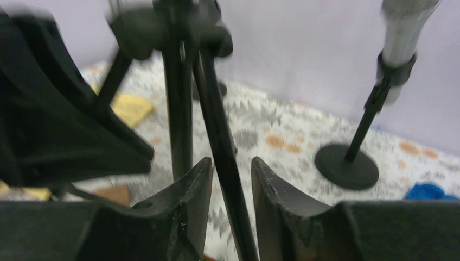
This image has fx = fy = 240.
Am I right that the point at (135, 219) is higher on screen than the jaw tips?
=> Nope
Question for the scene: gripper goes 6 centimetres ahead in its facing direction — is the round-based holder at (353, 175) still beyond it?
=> Yep
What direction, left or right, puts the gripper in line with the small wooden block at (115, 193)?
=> Left
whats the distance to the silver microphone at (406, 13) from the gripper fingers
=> 23.4 centimetres
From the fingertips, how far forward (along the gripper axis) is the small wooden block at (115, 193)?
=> 7.0 centimetres
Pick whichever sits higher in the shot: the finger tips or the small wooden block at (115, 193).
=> The finger tips
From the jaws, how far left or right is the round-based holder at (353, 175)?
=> 21.2 centimetres to the right
